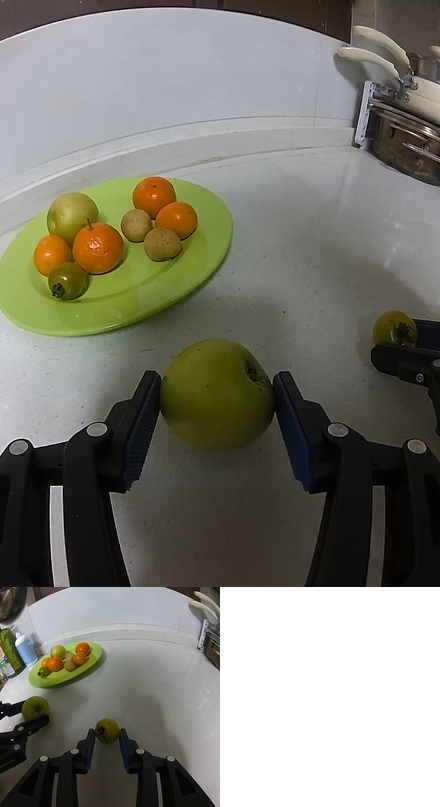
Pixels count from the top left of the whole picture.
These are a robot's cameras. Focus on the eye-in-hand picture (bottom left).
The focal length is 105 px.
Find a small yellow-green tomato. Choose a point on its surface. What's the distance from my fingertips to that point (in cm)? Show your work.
Where the fingertips would meet: pixel (108, 732), depth ≈ 12.9 cm
Small yellow-green tomato: pixel (107, 731), depth ≈ 10.8 cm
Forward = object depth - fingertip depth = 10.8 - 12.9 = -2.1 cm
Right of the fingertips ≈ -0.1 cm
Down from the fingertips ≈ -0.7 cm
Straight-line distance = sqrt(forward^2 + right^2 + down^2) = sqrt((-2.1)^2 + (-0.1)^2 + (-0.7)^2) = 2.2 cm
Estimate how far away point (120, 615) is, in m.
0.267
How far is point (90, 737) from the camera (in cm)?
10.1
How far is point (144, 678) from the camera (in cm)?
19.6
